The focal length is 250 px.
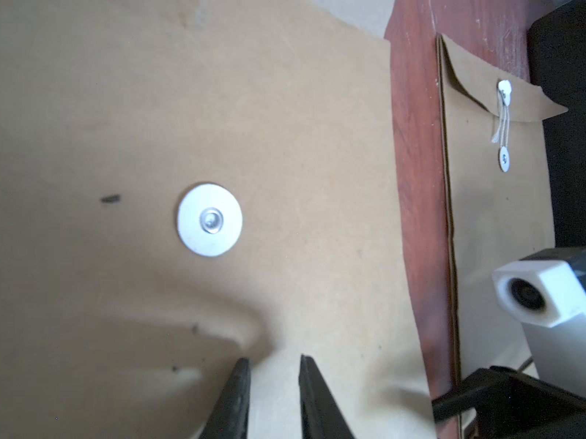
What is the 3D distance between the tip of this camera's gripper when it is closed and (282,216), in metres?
0.056

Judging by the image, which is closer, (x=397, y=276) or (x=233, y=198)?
(x=233, y=198)

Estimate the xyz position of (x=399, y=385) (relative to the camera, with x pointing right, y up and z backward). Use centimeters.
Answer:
(6.3, -9.2, -14.8)

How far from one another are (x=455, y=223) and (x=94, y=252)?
22.3 cm

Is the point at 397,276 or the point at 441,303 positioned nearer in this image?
the point at 397,276

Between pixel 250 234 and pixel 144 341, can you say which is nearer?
pixel 144 341

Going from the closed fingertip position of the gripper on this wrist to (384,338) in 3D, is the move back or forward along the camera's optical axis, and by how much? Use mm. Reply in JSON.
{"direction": "forward", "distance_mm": 49}

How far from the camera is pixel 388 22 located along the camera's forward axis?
15.8cm

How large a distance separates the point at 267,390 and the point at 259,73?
122 millimetres

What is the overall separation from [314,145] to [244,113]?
3.7cm

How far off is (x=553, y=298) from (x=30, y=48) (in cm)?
25.3

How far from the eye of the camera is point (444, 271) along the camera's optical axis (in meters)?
0.191

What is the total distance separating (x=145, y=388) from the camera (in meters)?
0.072

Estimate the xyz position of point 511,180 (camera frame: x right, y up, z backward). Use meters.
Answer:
(0.224, 0.037, -0.272)

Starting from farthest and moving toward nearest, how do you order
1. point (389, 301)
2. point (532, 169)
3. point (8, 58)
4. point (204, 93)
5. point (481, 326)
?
point (532, 169) → point (481, 326) → point (389, 301) → point (204, 93) → point (8, 58)

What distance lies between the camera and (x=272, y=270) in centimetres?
10.2

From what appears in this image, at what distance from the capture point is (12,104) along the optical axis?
0.196ft

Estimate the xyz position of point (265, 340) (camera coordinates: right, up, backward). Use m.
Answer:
(-0.011, -0.046, -0.098)

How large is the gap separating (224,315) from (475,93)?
0.265 m

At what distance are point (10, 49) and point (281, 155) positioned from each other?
8.4 cm

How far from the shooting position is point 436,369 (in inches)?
7.01

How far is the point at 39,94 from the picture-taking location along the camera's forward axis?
63 millimetres

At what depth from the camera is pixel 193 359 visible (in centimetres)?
8.1

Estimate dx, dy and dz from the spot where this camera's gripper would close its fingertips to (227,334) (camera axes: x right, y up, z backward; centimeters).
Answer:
(-1.8, 1.3, 0.5)

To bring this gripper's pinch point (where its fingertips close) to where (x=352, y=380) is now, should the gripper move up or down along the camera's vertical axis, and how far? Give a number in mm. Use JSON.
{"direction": "down", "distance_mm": 24}

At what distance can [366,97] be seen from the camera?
0.143m

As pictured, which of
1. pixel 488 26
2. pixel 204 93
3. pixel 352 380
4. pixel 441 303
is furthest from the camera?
pixel 488 26
